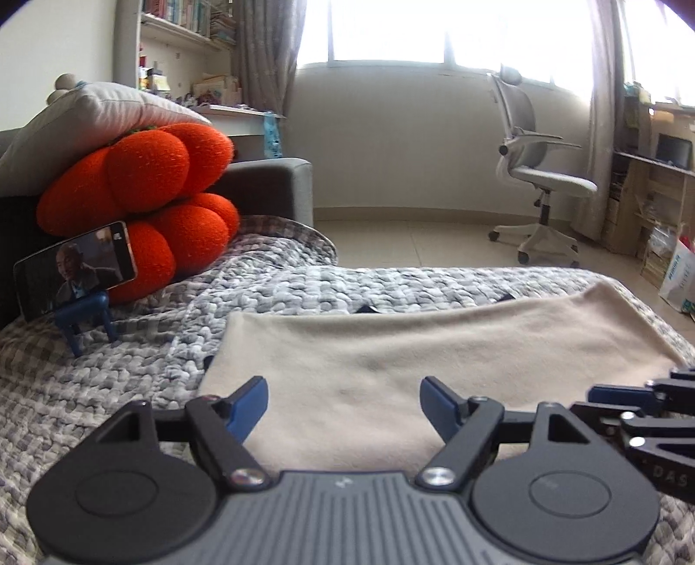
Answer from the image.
distant one of point (162, 234), point (607, 245) = point (607, 245)
distant one of point (421, 224), point (283, 160) = point (421, 224)
distant one of point (318, 108), point (543, 227) = point (318, 108)
point (504, 439) distance from viewpoint = 9 centimeters
distance from point (504, 439) to point (283, 160) = 68 centimeters
line length point (421, 224) to point (543, 227) = 80 centimeters
